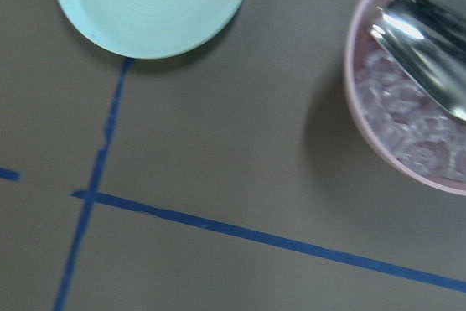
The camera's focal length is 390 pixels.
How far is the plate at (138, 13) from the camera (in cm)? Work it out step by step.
Actual span ≈ 16.0 cm
Edges: (65, 14), (234, 14)
Span in pixels = 234 - 65 = 169 px
Distance = focal length × actual span / span in pixels = 390 × 16.0 / 169 = 36.9 cm
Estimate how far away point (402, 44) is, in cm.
30.7
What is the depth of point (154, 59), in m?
0.381
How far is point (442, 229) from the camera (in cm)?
37.5
